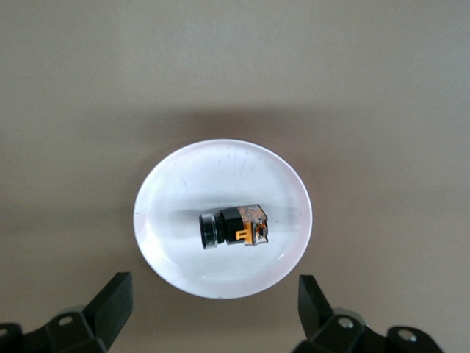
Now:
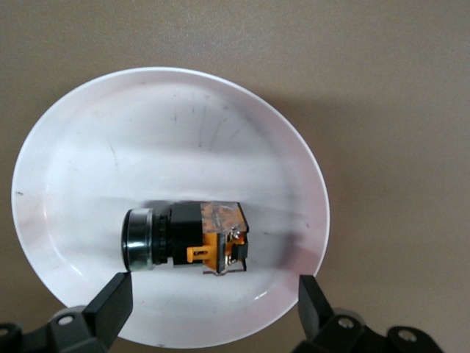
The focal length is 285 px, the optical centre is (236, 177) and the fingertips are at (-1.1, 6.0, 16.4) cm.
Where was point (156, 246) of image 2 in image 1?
[219, 233]
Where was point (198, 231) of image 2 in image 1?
[240, 222]
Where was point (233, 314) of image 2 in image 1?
[262, 271]
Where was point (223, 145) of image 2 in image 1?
[247, 174]
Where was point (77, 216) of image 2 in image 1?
[164, 222]
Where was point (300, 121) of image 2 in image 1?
[289, 156]
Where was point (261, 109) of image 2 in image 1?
[266, 154]
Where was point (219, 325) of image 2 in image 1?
[253, 280]
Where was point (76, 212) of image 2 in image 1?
[164, 220]
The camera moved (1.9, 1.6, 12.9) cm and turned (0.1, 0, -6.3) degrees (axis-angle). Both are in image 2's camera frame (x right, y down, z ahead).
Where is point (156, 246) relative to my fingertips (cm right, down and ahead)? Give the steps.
Same point in image 1: (219, 233)
Lens distortion: small
With the camera's turn undone = (219, 233) rotated by (-0.1, 0, 6.3) degrees = (213, 231)
Disparity in x = 213 - 156 = 57 px
Pixels from centre = 213 - 236 = -23 px
Depth = (focal length * move right - pixels from centre * move ahead) / disparity = (285 * 1.9 - (-23) * 12.9) / 57 = (541.5 - (-296.7)) / 57 = 838.2 / 57 = 14.7 cm
Right of the camera = (x - centre x) * depth / focal length = (156 - 236) * 14.7 / 285 = -4.1 cm
Down from the camera = (y - centre y) * depth / focal length = (246 - 177) * 14.7 / 285 = 3.6 cm
Offset = (right, down, depth) - fingertips = (-4.1, 3.6, 14.7) - (-1.1, 6.0, 16.4) = (-3.0, -2.4, -1.7) cm
Would closing now pinch that exact spot? no
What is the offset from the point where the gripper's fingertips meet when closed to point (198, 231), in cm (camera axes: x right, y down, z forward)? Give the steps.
Same point in image 1: (240, 222)
Lens distortion: small
With the camera's turn undone = (240, 222) rotated by (-0.1, 0, 6.3) degrees = (235, 223)
Disparity in x = 235 - 198 = 37 px
Pixels from centre = 235 - 236 = -1 px
Depth = (focal length * move right - pixels from centre * move ahead) / disparity = (285 * 1.9 - (-1) * 12.9) / 37 = (541.5 - (-12.9)) / 37 = 554.4 / 37 = 15.0 cm
Right of the camera = (x - centre x) * depth / focal length = (198 - 236) * 15.0 / 285 = -2.0 cm
Down from the camera = (y - centre y) * depth / focal length = (231 - 177) * 15.0 / 285 = 2.8 cm
Offset = (right, down, depth) - fingertips = (-2.0, 2.8, 15.0) - (-1.1, 6.0, 16.4) = (-0.9, -3.2, -1.4) cm
Would closing now pinch that exact spot? no
